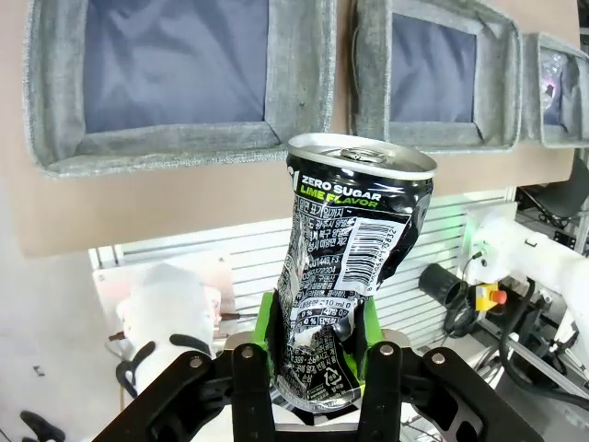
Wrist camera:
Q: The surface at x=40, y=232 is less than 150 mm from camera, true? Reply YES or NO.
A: NO
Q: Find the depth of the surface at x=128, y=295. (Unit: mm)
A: 583 mm
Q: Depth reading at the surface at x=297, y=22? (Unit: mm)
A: 336 mm
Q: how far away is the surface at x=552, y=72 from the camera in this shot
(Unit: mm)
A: 549 mm
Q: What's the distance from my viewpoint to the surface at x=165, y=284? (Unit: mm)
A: 577 mm
